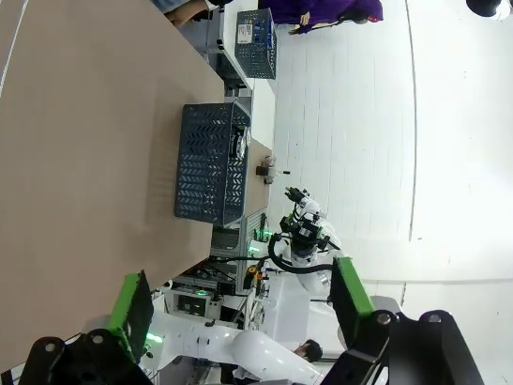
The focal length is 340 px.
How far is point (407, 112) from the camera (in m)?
4.135
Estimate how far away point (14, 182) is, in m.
0.337
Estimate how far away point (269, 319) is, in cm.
269.4
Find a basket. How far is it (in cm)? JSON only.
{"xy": [212, 175], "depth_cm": 77.9}
